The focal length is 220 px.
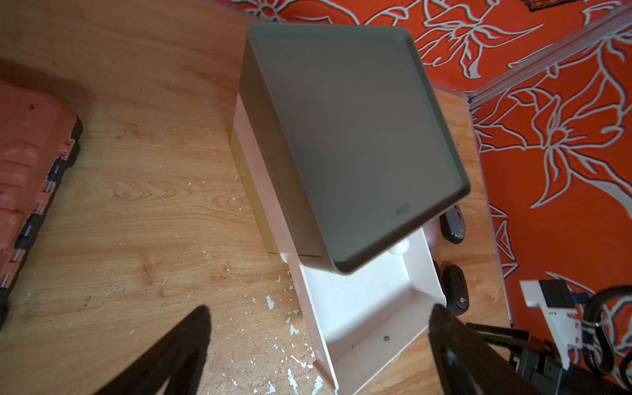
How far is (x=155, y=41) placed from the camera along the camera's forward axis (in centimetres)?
34.0

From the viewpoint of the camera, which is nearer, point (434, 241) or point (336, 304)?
point (336, 304)

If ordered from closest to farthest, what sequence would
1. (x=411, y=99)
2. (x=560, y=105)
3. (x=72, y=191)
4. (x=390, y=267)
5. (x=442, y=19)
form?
(x=411, y=99) → (x=72, y=191) → (x=390, y=267) → (x=442, y=19) → (x=560, y=105)

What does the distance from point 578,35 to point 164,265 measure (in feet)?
3.177

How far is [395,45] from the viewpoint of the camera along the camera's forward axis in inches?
9.83

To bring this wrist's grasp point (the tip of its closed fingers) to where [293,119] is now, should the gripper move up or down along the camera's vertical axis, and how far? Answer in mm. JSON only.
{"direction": "up", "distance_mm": 104}

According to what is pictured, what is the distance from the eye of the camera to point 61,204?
261 mm

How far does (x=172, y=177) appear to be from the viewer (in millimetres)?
316

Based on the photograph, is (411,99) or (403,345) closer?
(411,99)

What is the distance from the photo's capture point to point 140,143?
307mm

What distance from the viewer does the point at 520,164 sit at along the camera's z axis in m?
0.643

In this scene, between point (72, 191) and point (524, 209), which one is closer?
point (72, 191)

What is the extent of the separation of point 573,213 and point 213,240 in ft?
2.678

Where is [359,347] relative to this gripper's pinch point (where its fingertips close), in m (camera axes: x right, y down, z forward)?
(0.056, 0.152, 0.212)

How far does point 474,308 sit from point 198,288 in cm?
60.3

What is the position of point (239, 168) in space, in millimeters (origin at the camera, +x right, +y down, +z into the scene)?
(-124, -34, 343)

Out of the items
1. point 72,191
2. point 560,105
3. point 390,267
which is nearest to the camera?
point 72,191

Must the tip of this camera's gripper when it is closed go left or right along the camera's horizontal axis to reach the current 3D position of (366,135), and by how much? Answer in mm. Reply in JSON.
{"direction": "right", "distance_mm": 44}

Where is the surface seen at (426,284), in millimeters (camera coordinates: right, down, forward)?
(172, 140, 356)

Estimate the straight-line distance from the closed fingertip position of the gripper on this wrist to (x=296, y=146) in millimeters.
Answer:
114

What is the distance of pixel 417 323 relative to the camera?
32.1 centimetres

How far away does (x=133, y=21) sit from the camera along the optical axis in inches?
13.07

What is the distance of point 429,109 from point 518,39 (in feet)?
1.748

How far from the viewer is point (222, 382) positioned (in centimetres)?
29.5

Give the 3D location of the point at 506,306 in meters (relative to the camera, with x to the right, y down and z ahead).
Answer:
(0.496, 0.286, 0.586)

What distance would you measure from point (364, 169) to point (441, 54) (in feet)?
1.864

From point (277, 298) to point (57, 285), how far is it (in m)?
0.255
